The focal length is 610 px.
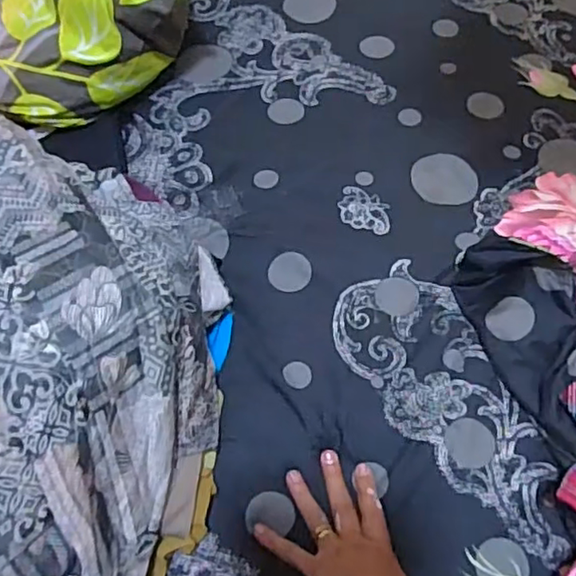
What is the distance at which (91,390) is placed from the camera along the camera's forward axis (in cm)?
42.1

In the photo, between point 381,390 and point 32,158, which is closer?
point 32,158

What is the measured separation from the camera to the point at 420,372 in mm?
621

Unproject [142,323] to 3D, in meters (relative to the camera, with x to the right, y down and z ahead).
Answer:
(-0.108, 0.025, 0.454)

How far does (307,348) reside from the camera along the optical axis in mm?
630

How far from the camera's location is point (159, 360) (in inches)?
18.23

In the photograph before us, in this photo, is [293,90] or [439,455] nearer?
[439,455]

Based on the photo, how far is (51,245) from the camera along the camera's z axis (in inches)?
17.35

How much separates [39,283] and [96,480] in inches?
5.54

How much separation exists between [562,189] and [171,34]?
484 millimetres

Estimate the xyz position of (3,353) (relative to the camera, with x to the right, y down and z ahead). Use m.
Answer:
(-0.183, 0.042, 0.395)

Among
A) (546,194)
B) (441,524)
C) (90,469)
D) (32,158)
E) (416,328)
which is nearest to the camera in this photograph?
(90,469)

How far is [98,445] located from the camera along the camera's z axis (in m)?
0.427

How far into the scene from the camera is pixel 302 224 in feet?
2.247

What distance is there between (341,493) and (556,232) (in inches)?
14.32

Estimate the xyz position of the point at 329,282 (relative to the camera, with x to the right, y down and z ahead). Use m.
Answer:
(0.043, -0.007, 0.653)

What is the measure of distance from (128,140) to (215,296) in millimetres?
289

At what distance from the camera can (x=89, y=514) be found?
417 millimetres

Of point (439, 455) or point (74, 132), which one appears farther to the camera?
point (74, 132)

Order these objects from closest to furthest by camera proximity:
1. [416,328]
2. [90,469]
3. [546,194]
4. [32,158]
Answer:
1. [90,469]
2. [32,158]
3. [416,328]
4. [546,194]

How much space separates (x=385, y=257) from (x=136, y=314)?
1.028ft

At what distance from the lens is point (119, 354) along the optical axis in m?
0.438

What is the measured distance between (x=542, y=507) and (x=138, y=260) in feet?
1.361
